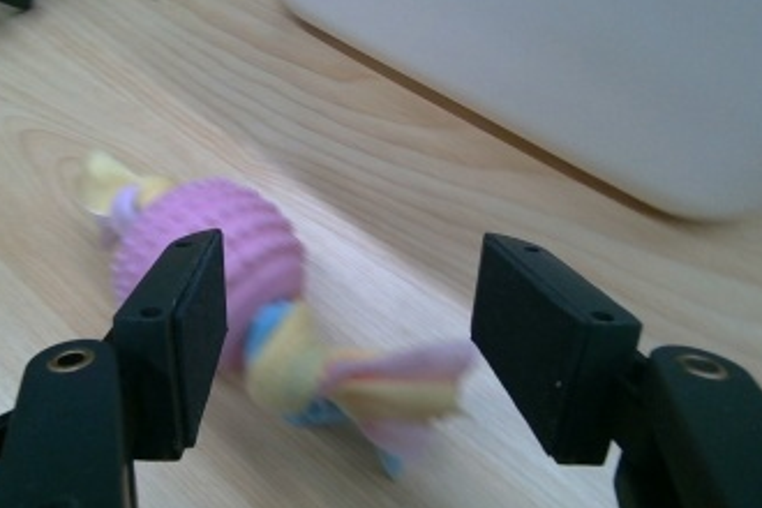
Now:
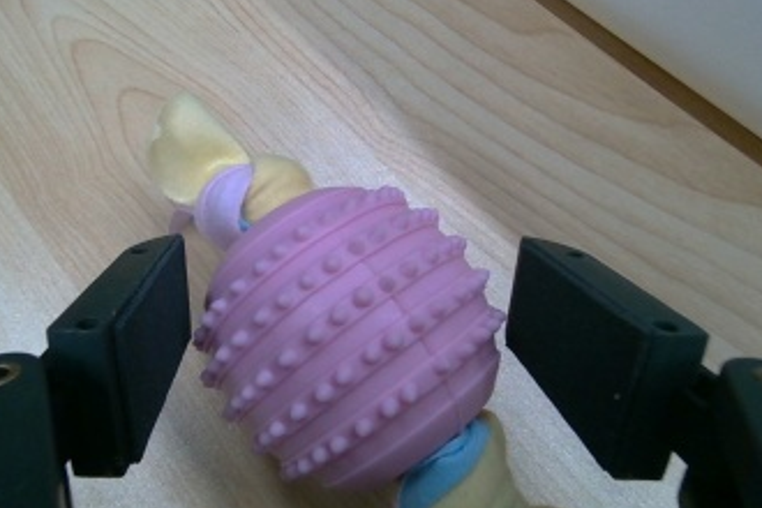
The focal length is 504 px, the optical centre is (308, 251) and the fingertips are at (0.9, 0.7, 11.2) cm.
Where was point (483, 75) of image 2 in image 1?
[318, 113]
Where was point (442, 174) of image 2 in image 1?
[292, 181]
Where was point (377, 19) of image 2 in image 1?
[241, 86]
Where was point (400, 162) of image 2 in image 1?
[262, 178]
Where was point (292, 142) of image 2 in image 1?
[185, 176]
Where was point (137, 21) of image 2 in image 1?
[67, 112]
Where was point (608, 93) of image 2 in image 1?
[404, 112]
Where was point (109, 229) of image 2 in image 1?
[57, 253]
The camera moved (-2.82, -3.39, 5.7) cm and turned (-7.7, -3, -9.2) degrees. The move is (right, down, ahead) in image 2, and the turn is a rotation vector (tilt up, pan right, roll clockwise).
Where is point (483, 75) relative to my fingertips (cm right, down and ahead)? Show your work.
Same point in image 1: (318, 113)
Lens distortion: small
With the camera's turn undone = (318, 113) rotated by (7.7, 3, 9.2) degrees = (374, 42)
Parallax in x = 374 − 483 = -109 px
Pixels from centre = 374 − 308 = 66 px
Depth = (focal length × move right − pixels from centre × move ahead) ÷ parallax = (504 × (-2.82) − 66 × 5.7) ÷ (-109) = (-1421.28 − 376.2) ÷ (-109) = -1797.48 ÷ (-109) = 16.5 cm
Right of the camera = (x − centre x) × depth ÷ focal length = (483 − 308) × 16.5 ÷ 504 = 5.7 cm
Down from the camera = (y − centre y) × depth ÷ focal length = (75 − 251) × 16.5 ÷ 504 = -5.8 cm
From the fingertips = (right, down, depth) − fingertips = (5.7, -5.8, 16.5) − (0.9, 0.7, 11.2) = (4.8, -6.5, 5.3) cm
Between the fingers? no
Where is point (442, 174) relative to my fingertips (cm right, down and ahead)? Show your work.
Same point in image 1: (292, 181)
Lens distortion: small
With the camera's turn undone = (292, 181) rotated by (7.7, 3, 9.2) degrees = (336, 111)
Parallax in x = 336 − 442 = -106 px
Pixels from centre = 336 − 308 = 28 px
Depth = (focal length × move right − pixels from centre × move ahead) ÷ parallax = (504 × (-2.82) − 28 × 5.7) ÷ (-106) = (-1421.28 − 159.6) ÷ (-106) = -1580.88 ÷ (-106) = 14.9 cm
Right of the camera = (x − centre x) × depth ÷ focal length = (442 − 308) × 14.9 ÷ 504 = 4.0 cm
Down from the camera = (y − centre y) × depth ÷ focal length = (174 − 251) × 14.9 ÷ 504 = -2.3 cm
From the fingertips = (right, down, depth) − fingertips = (4.0, -2.3, 14.9) − (0.9, 0.7, 11.2) = (3.1, -3.0, 3.7) cm
Between the fingers? no
